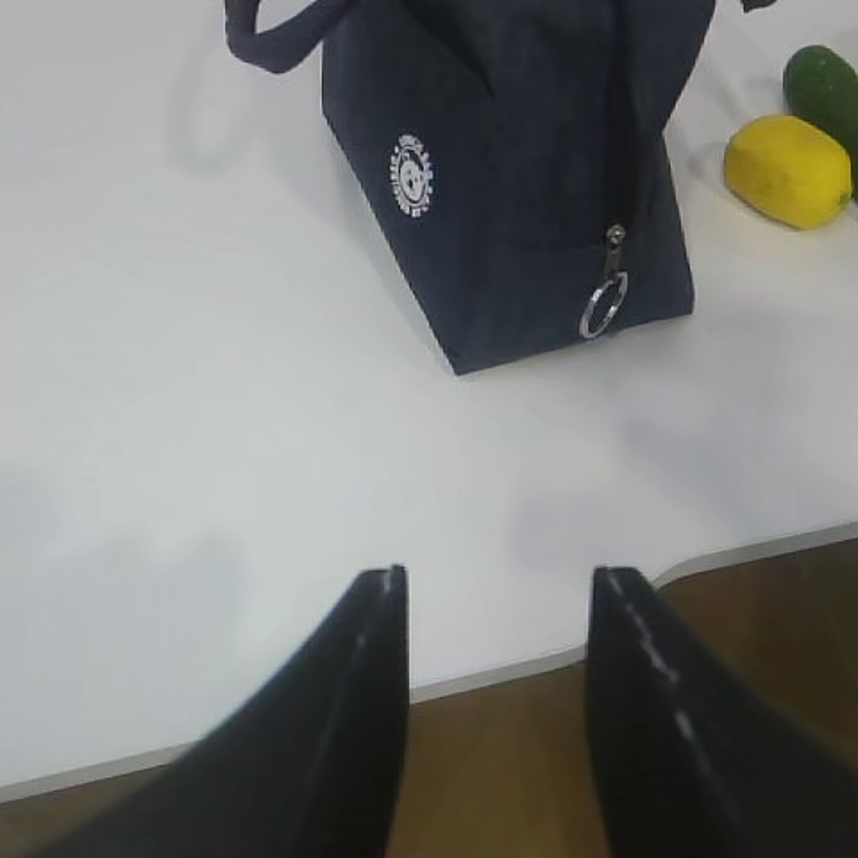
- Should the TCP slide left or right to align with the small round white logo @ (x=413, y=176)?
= left
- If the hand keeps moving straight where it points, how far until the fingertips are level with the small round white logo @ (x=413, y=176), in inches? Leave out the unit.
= 10.7
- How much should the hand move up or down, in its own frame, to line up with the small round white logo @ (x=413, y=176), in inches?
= up 1.1
